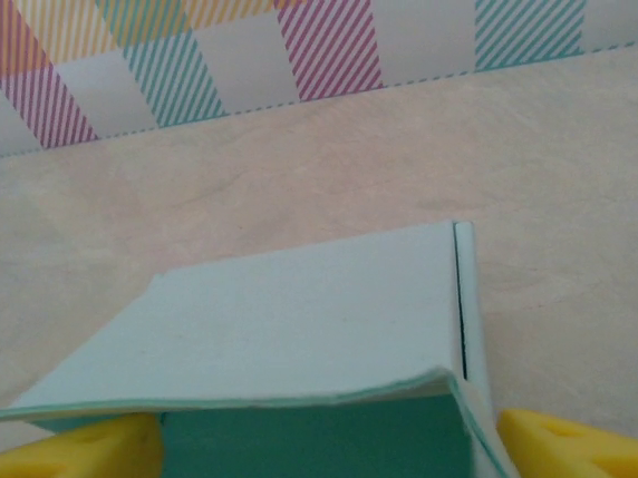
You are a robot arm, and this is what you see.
How far should the hand move laterally to line up with the paper box at (313, 379)?
=> 0.3 centimeters left
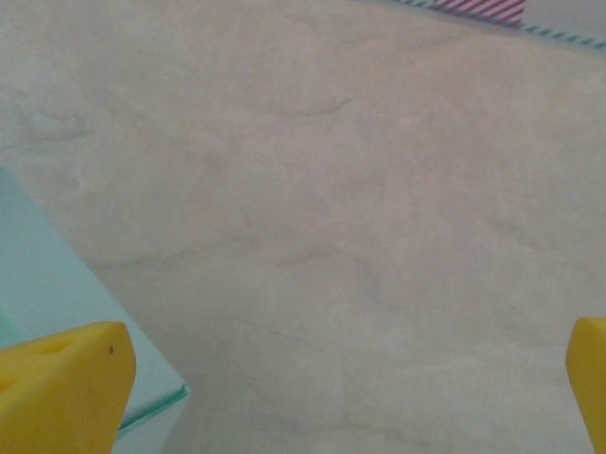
How far should the hand move laterally to line up with the pale mint paper box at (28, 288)?
=> 11.8 centimeters left
